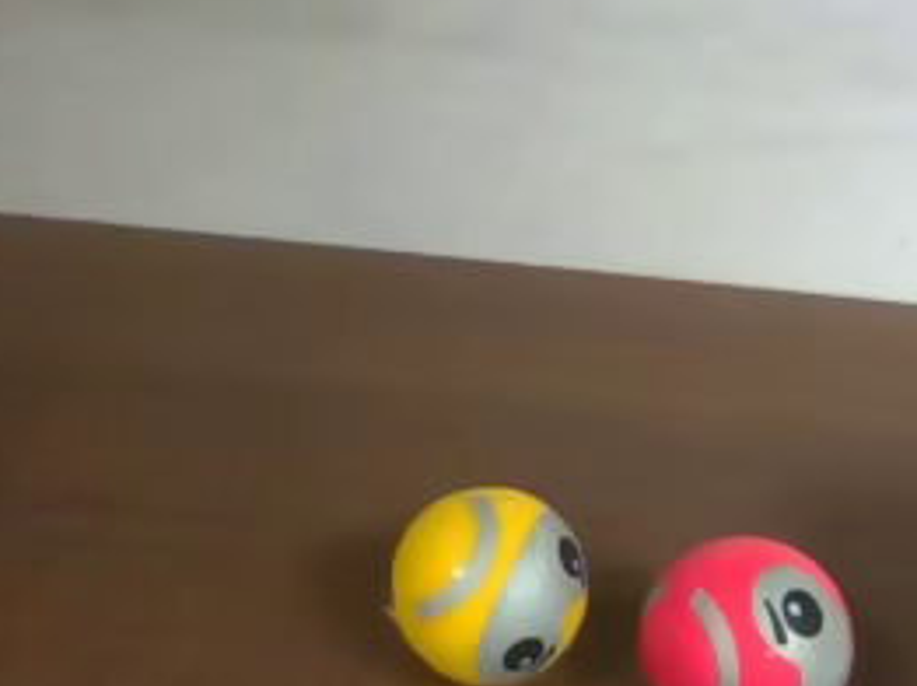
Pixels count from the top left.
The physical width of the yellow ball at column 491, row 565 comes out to 0.056 meters.
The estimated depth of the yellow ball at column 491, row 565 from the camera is 0.321 meters.
